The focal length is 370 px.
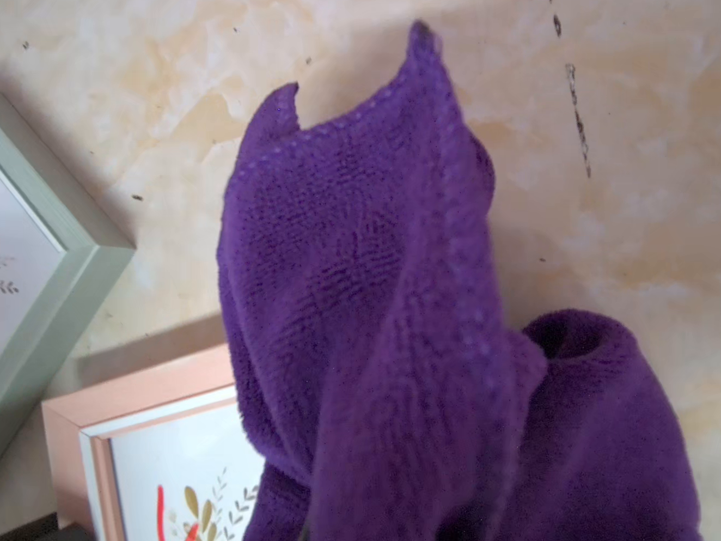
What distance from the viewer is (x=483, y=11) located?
15.7cm

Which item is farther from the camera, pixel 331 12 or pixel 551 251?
pixel 331 12

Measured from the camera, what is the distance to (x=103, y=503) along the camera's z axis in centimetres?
18.9

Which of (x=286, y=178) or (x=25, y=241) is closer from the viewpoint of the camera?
(x=286, y=178)

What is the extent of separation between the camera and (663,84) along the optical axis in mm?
136

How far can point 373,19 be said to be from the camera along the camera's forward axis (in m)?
0.17

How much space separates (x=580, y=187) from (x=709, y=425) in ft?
0.30

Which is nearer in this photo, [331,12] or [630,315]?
[630,315]

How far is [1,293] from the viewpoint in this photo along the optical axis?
0.733 feet

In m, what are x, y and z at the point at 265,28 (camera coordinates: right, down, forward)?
(-0.047, -0.114, 0.186)

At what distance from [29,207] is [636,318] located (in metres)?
0.29

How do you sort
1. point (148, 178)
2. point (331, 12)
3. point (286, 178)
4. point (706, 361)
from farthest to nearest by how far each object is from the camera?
1. point (148, 178)
2. point (331, 12)
3. point (706, 361)
4. point (286, 178)

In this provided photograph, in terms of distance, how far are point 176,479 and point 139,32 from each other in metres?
0.22

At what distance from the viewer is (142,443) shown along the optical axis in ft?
0.62

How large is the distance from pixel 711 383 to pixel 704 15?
12.8 cm

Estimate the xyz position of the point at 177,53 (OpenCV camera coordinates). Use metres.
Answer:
(-0.098, -0.109, 0.200)

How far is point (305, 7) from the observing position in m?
0.18

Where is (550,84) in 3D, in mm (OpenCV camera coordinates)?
(78, -71, 147)

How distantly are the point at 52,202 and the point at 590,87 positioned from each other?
0.856 feet

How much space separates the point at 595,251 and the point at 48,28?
321 mm

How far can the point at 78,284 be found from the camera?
18.7cm

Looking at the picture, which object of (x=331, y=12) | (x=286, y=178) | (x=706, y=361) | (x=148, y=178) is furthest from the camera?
(x=148, y=178)

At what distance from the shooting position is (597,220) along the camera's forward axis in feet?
0.46
